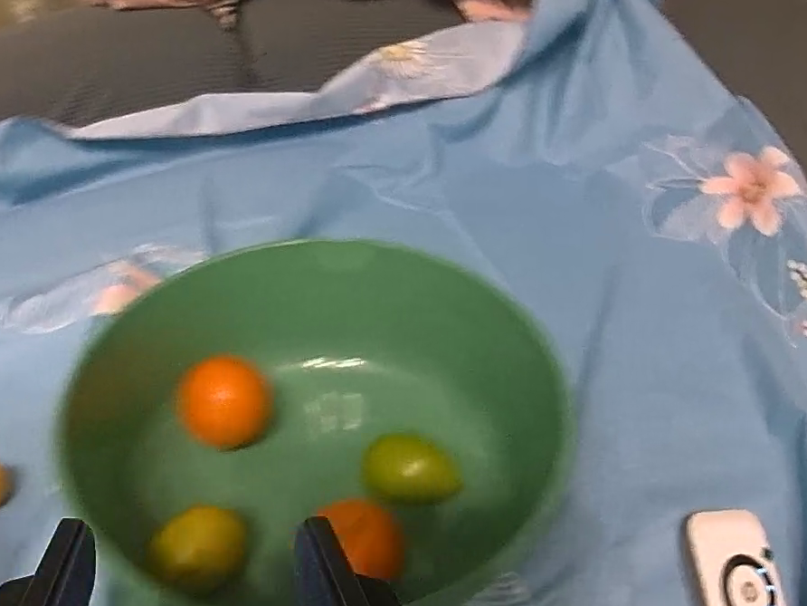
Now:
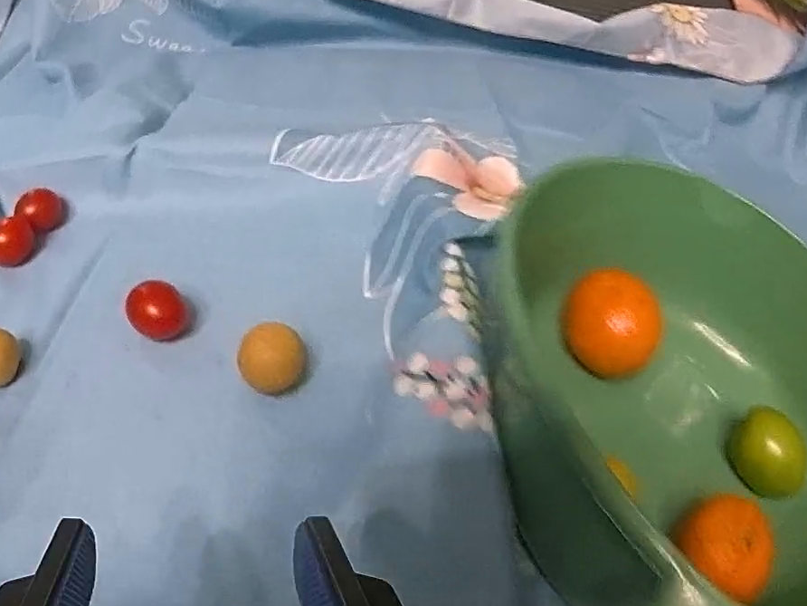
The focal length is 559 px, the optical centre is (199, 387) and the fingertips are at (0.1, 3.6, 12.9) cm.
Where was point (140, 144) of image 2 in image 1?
out of view
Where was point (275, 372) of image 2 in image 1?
out of view
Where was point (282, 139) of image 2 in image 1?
[7, 306]
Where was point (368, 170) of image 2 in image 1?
[66, 318]
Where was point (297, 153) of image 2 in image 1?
[18, 315]
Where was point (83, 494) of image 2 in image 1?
out of view
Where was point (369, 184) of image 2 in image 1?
[69, 328]
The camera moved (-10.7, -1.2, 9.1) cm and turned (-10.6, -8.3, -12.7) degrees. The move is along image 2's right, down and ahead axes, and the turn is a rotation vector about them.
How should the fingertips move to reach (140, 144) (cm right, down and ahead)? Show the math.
Same point in image 1: out of view, so can't triangulate
Depth by eye ≈ 30.3 cm
Right of the camera ≈ -3.4 cm
Down from the camera ≈ -14.2 cm
Offset = (right, down, depth) − fingertips = (-3.4, -14.2, 30.3) − (0.1, 3.6, 12.9) = (-3.5, -17.8, 17.4) cm
Between the fingers? no
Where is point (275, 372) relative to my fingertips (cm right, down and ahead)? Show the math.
Same point in image 1: out of view, so can't triangulate
Depth by eye ≈ 20.9 cm
Right of the camera = (x − centre x) × depth / focal length = (275 − 199) × 20.9 / 559 = 2.8 cm
Down from the camera = (y − centre y) × depth / focal length = (372 − 387) × 20.9 / 559 = -0.6 cm
Offset = (right, down, depth) − fingertips = (2.8, -0.6, 20.9) − (0.1, 3.6, 12.9) = (2.7, -4.2, 8.0) cm
Between the fingers? no
